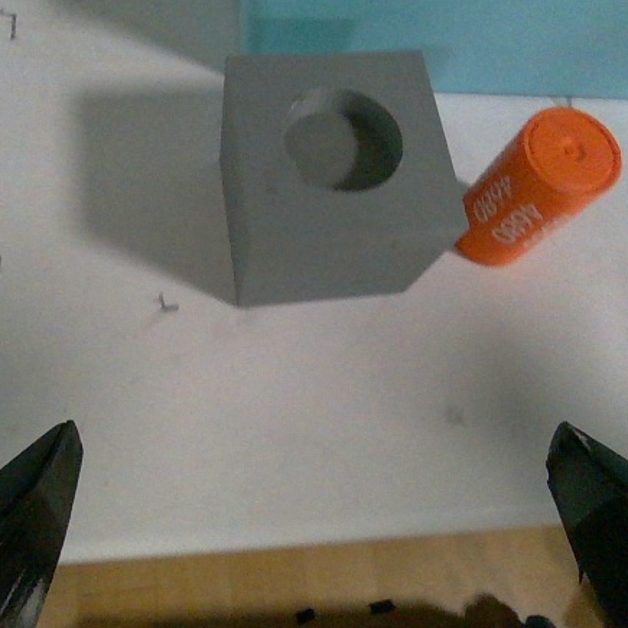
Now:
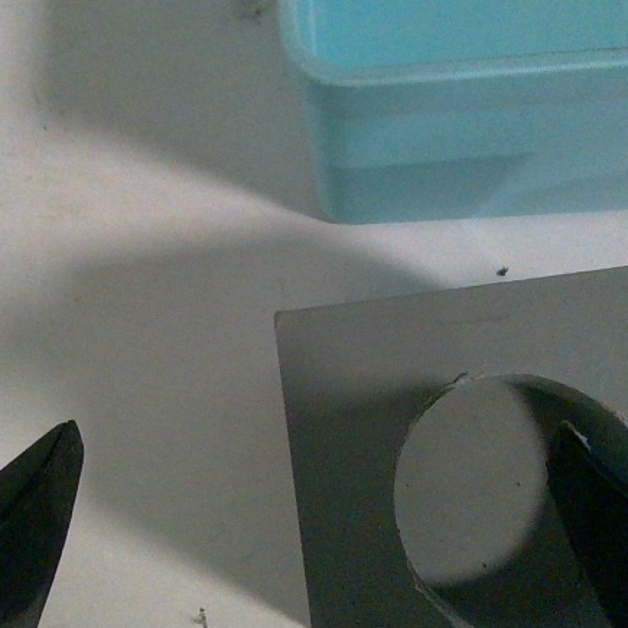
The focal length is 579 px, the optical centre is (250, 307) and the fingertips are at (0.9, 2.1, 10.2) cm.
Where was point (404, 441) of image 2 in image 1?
[289, 110]
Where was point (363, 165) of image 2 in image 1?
[271, 16]
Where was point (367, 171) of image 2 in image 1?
[273, 22]
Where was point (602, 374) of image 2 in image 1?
[381, 92]
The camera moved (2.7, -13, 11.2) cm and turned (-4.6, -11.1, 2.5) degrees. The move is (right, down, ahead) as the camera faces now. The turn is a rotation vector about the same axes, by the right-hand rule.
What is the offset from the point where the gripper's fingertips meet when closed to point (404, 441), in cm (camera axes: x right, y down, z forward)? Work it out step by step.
In image 1: (289, 110)
Lens distortion: small
Without the rotation = (289, 110) rotated by (4.6, 11.1, -2.5) degrees = (397, 45)
Parallax in y = 45 - 441 = -396 px
Pixels from centre = 45 - 307 = -262 px
Depth = (focal length * move down - pixels from centre * move ahead) / parallax = (579 * (-13) - (-262) * 11.2) / (-396) = (-7527 - (-2934.4)) / (-396) = -4592.6 / (-396) = 11.6 cm
Right of the camera = (x - centre x) * depth / focal length = (404 - 250) * 11.6 / 579 = 3.1 cm
Down from the camera = (y - centre y) * depth / focal length = (441 - 307) * 11.6 / 579 = 2.7 cm
From the fingertips = (right, down, depth) - fingertips = (3.1, 2.7, 11.6) - (0.9, 2.1, 10.2) = (2.2, 0.6, 1.4) cm
Between the fingers? maybe
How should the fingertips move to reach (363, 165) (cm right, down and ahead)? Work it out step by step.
In image 1: (271, 16)
Lens distortion: small
Without the rotation = (271, 16) rotated by (4.6, 11.1, -2.5) degrees = (374, -56)
Parallax in y = -56 - 165 = -221 px
Pixels from centre = -56 - 307 = -363 px
Depth = (focal length * move down - pixels from centre * move ahead) / parallax = (579 * (-13) - (-363) * 11.2) / (-221) = (-7527 - (-4065.6)) / (-221) = -3461.4 / (-221) = 15.7 cm
Right of the camera = (x - centre x) * depth / focal length = (363 - 250) * 15.7 / 579 = 3.1 cm
Down from the camera = (y - centre y) * depth / focal length = (165 - 307) * 15.7 / 579 = -3.9 cm
From the fingertips = (right, down, depth) - fingertips = (3.1, -3.9, 15.7) - (0.9, 2.1, 10.2) = (2.2, -6.0, 5.5) cm
Between the fingers? no
